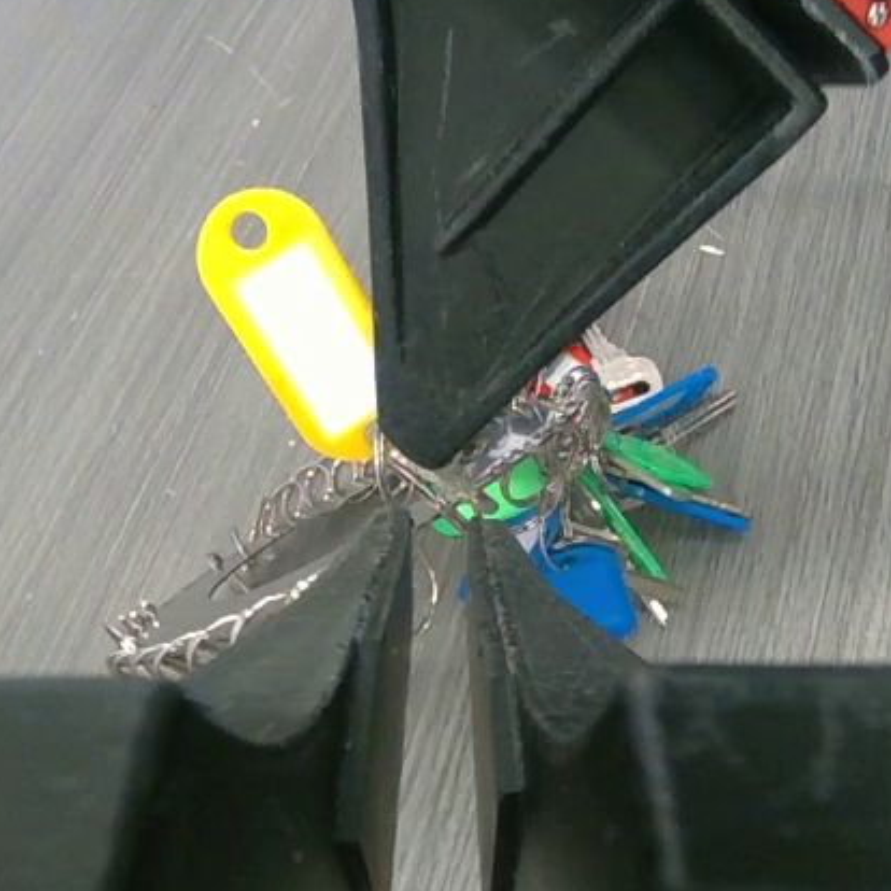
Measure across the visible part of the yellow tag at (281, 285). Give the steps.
Real span: about 4.5 cm
Edges: (227, 196), (371, 431)
Apparent span = sqrt((371 - 227)^2 + (431 - 196)^2) = 276 px
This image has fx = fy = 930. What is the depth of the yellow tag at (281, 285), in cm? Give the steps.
Distance = focal length * real span / apparent span = 930 * 4.5 / 276 = 15.2 cm
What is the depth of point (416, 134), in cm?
13.2
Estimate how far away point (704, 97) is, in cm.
12.5
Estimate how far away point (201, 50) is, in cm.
50.2
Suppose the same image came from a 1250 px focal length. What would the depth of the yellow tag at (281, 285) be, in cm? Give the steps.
Distance = focal length * real span / apparent span = 1250 * 4.5 / 276 = 20.4 cm
